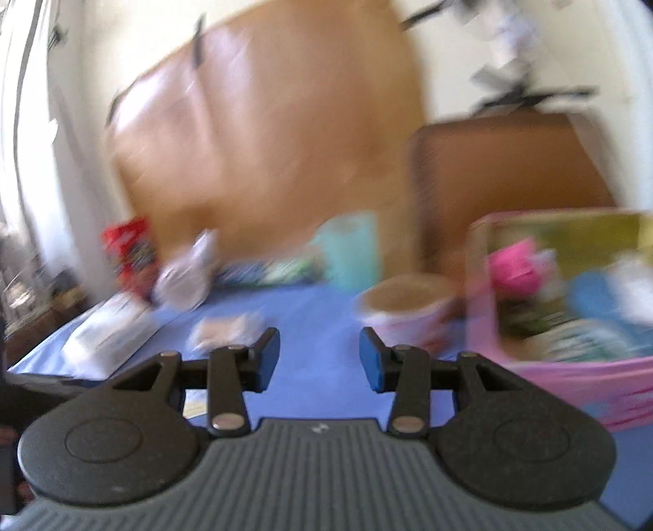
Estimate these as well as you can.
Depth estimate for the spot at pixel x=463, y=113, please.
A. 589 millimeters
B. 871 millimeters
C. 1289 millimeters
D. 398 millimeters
D
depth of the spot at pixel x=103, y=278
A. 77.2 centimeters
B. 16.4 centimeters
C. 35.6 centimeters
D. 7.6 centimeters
A
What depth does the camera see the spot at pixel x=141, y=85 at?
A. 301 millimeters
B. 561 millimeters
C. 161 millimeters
B
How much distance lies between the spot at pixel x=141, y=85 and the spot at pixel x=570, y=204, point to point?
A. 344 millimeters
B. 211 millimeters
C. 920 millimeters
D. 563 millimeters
C
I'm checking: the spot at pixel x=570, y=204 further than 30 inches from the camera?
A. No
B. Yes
A
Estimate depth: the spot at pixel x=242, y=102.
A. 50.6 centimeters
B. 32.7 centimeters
A
